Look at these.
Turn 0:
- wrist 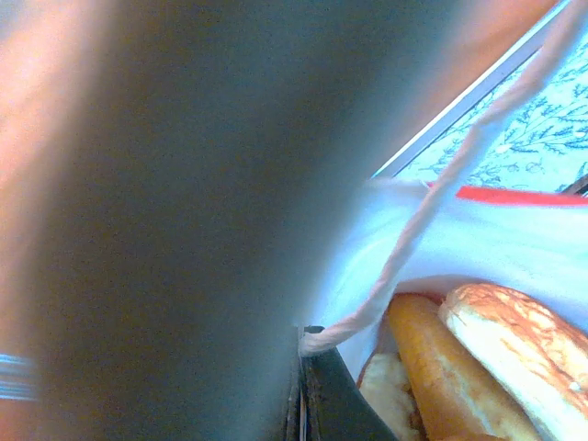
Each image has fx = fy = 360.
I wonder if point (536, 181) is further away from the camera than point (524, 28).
No.
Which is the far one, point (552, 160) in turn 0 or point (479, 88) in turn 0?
point (479, 88) in turn 0
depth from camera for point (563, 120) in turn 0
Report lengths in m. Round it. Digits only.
0.35
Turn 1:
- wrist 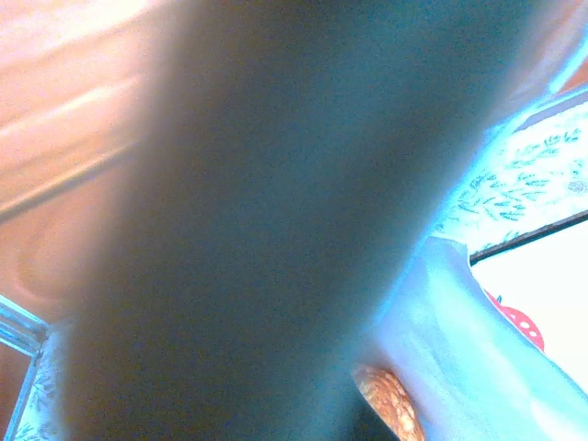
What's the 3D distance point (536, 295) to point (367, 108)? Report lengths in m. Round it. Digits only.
0.24
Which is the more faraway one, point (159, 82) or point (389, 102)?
point (159, 82)
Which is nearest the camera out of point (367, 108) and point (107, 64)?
point (367, 108)
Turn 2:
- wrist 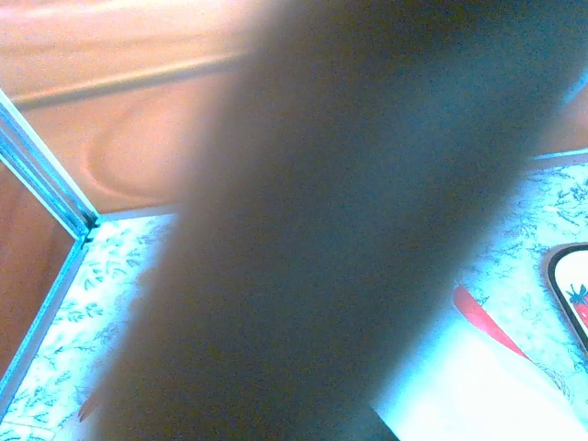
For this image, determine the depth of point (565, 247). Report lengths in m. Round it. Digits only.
0.37
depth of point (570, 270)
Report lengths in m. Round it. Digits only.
0.35
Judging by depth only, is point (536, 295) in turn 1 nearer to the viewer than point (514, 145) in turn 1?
Yes.
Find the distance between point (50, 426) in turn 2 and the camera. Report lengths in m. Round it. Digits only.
0.34
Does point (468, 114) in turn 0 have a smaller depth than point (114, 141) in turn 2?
Yes.
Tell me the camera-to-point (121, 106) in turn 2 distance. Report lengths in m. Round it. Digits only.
0.45
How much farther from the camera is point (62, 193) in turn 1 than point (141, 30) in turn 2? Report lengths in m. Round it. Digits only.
0.06
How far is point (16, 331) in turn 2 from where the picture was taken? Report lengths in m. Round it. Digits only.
0.44
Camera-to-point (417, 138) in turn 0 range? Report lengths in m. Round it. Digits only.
0.44
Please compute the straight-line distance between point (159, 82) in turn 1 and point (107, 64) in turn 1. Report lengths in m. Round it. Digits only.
0.05
